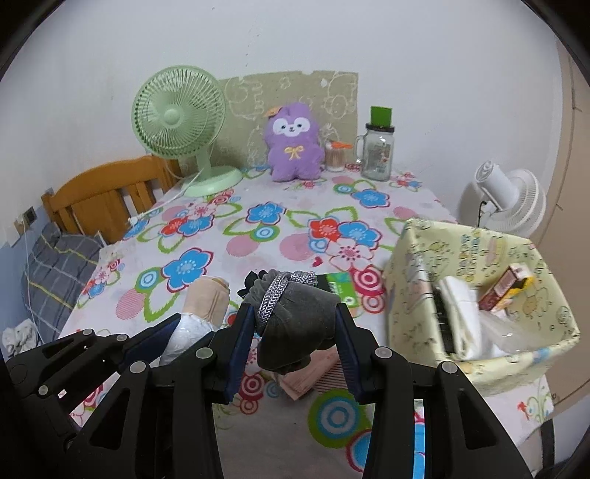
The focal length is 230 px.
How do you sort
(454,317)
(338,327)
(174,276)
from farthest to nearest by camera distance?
(174,276)
(454,317)
(338,327)

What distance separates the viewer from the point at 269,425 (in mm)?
153

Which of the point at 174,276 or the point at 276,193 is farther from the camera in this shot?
the point at 276,193

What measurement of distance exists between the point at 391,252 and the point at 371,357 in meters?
0.27

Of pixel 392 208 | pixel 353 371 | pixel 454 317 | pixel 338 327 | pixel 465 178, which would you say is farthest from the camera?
pixel 465 178

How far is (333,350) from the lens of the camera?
197 millimetres

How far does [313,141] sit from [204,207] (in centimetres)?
30.1

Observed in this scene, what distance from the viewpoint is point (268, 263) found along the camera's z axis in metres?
0.31

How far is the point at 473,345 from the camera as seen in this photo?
0.13 metres

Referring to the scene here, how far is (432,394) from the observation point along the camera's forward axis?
60 millimetres

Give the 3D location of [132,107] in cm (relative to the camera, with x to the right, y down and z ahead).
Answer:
(-34.4, -31.1, 31.9)

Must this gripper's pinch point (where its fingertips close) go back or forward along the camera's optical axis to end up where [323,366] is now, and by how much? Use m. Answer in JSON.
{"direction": "forward", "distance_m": 0.058}

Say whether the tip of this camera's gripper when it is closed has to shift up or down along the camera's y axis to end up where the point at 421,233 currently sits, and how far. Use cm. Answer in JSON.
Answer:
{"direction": "up", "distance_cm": 5.6}

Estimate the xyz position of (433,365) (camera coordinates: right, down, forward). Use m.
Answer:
(0.080, 0.065, 0.100)

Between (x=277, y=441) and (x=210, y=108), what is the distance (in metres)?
0.52

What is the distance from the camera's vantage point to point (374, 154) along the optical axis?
1.578 feet

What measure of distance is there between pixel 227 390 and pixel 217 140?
26.91 inches

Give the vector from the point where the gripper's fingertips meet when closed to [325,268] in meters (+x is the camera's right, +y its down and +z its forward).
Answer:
(0.042, -0.016, 0.168)

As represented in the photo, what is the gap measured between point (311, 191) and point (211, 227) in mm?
223

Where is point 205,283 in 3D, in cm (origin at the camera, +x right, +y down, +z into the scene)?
(-6.0, 2.1, 14.6)

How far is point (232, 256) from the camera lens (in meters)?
0.33

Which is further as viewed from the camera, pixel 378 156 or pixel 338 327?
pixel 378 156

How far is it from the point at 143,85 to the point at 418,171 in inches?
31.26

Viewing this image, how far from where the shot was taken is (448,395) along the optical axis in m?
0.05

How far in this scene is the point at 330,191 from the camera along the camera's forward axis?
1.564ft

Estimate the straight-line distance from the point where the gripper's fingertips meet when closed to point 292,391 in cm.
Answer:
9.4

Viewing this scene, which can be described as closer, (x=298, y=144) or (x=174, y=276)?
(x=174, y=276)
